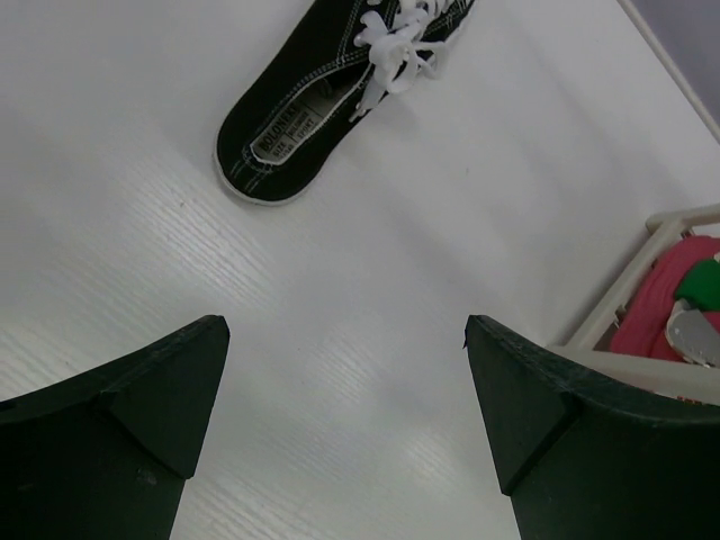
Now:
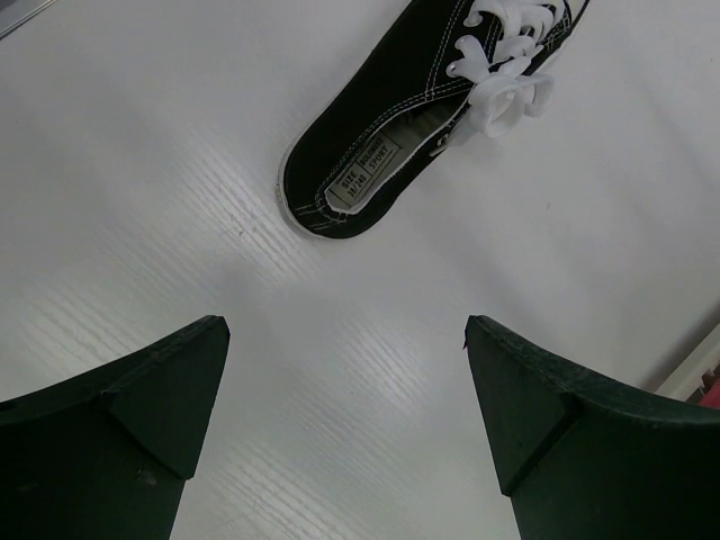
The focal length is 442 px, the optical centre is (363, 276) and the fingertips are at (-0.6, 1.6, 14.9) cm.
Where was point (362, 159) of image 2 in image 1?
[290, 130]
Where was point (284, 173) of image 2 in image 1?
[216, 145]
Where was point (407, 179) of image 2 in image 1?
[331, 142]
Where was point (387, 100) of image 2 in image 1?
[304, 71]
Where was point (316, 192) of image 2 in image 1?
[242, 147]
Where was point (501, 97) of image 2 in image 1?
[395, 53]
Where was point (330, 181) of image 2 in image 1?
[255, 137]
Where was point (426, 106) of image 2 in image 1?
[340, 75]
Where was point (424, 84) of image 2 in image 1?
[335, 54]
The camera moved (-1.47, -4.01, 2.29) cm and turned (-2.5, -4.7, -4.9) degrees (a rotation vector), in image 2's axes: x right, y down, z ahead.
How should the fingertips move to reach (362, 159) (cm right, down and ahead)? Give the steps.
Match in image 1: (290, 130)
Lens distortion: small
With the camera's turn undone = (290, 130) rotated by (2.5, 4.7, 4.9) degrees = (340, 105)
Shift in y = 105 - 159 = -54 px
Pixels from centre = 105 - 276 = -171 px
Depth = (focal length * move down - pixels from centre * move ahead) / shift = (442 * (-4.01) - (-171) * 2.29) / (-54) = (-1772.42 - (-391.59)) / (-54) = -1380.83 / (-54) = 25.6 cm
Right of the camera = (x - centre x) * depth / focal length = (362 - 363) * 25.6 / 442 = -0.1 cm
Down from the camera = (y - centre y) * depth / focal length = (159 - 276) * 25.6 / 442 = -6.8 cm
From the fingertips = (right, down, depth) - fingertips = (-0.1, -6.8, 25.6) - (-0.6, 1.6, 14.9) = (0.5, -8.4, 10.7) cm
Would closing now pinch that exact spot? no
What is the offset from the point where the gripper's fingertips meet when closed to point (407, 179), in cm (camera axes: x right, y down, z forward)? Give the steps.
Match in image 1: (331, 142)
Lens distortion: small
With the camera's turn undone = (331, 142) rotated by (2.5, 4.7, 4.9) degrees = (380, 120)
Shift in y = 120 - 179 = -59 px
Pixels from centre = 120 - 276 = -156 px
Depth = (focal length * move down - pixels from centre * move ahead) / shift = (442 * (-4.01) - (-156) * 2.29) / (-59) = (-1772.42 - (-357.24)) / (-59) = -1415.18 / (-59) = 24.0 cm
Right of the camera = (x - centre x) * depth / focal length = (407 - 363) * 24.0 / 442 = 2.4 cm
Down from the camera = (y - centre y) * depth / focal length = (179 - 276) * 24.0 / 442 = -5.3 cm
From the fingertips = (right, down, depth) - fingertips = (2.4, -5.3, 24.0) - (-0.6, 1.6, 14.9) = (3.0, -6.9, 9.1) cm
Would closing now pinch that exact spot? no
